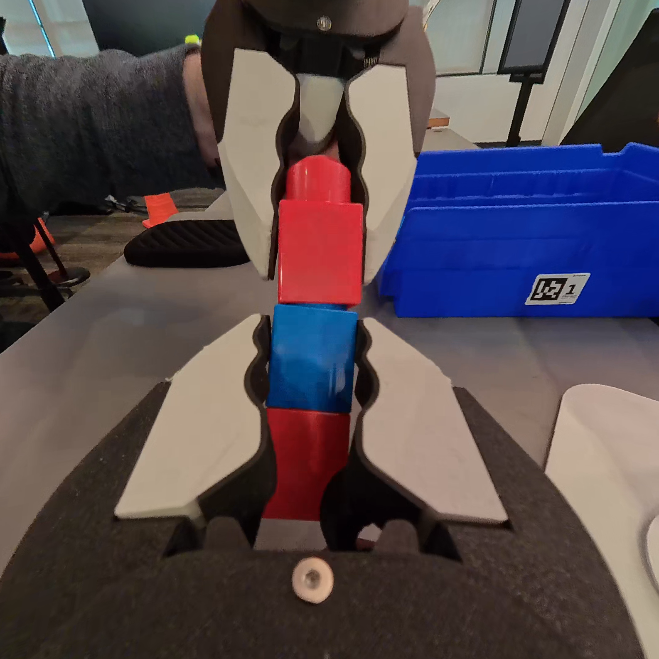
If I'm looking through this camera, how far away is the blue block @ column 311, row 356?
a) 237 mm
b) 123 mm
b) 123 mm
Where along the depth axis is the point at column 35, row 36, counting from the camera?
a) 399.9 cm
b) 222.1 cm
a) 399.9 cm
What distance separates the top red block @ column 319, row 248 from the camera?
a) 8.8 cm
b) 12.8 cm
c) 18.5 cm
b) 12.8 cm
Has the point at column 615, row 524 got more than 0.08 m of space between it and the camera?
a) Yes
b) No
a) Yes
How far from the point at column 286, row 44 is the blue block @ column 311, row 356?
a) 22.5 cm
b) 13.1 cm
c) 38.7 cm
b) 13.1 cm
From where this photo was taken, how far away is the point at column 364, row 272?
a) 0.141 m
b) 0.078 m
a) 0.141 m
